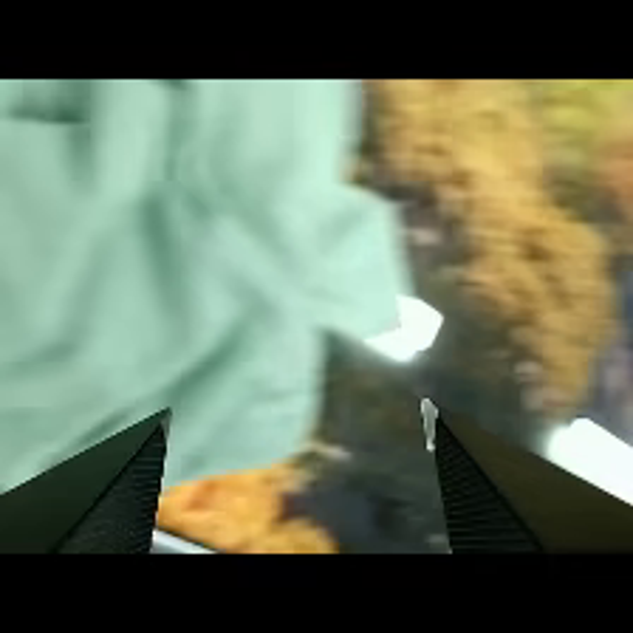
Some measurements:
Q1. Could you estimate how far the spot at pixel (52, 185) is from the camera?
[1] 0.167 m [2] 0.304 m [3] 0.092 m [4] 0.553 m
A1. 2

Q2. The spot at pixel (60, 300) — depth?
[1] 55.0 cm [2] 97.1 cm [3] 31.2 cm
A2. 3

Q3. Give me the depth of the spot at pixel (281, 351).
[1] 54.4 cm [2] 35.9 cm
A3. 2

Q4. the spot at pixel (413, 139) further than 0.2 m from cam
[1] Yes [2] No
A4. 1

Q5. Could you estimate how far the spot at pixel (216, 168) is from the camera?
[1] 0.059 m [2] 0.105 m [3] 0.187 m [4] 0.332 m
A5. 4

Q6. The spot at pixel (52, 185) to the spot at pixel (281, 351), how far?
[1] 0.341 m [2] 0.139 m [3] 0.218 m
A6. 2

